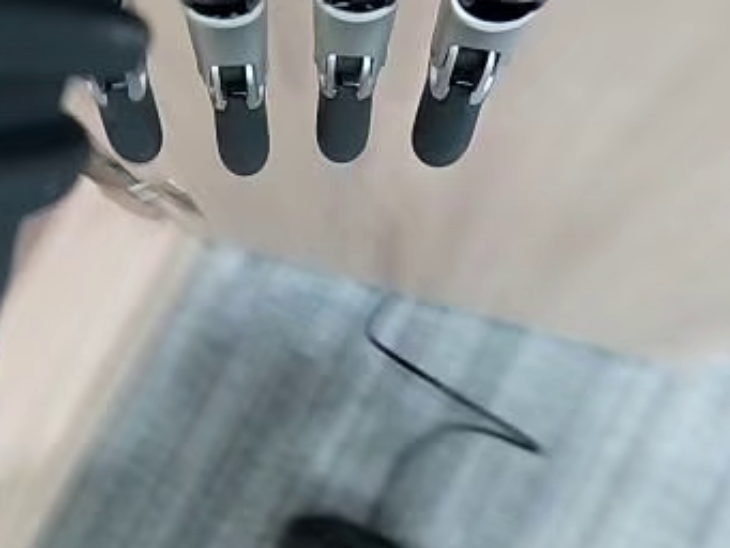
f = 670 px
distance camera the surface at x=84, y=465
Answer in inches. Return JSON.
Answer: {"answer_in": 23.3}
Which is closer to the camera if you compare the surface at x=495, y=409 and the surface at x=585, y=52? Return JSON.
Answer: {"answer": "surface at x=585, y=52"}
For this photo, is the surface at x=347, y=390 or the surface at x=195, y=208 closer to the camera? Return JSON.
Answer: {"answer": "surface at x=195, y=208"}
